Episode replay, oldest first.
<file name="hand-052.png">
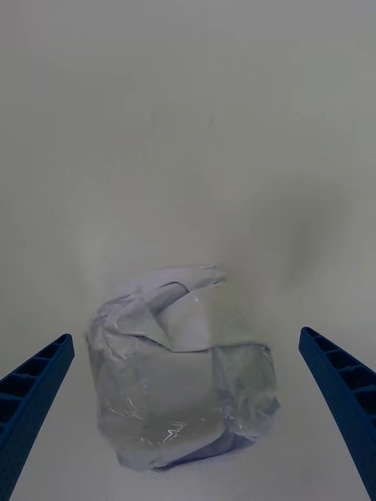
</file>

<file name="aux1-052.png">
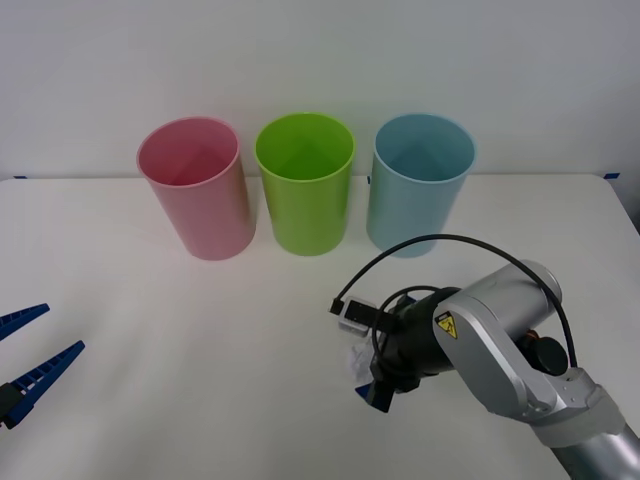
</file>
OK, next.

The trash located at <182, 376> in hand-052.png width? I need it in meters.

0.059 metres.

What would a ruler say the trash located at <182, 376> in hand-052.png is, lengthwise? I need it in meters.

0.086 metres.

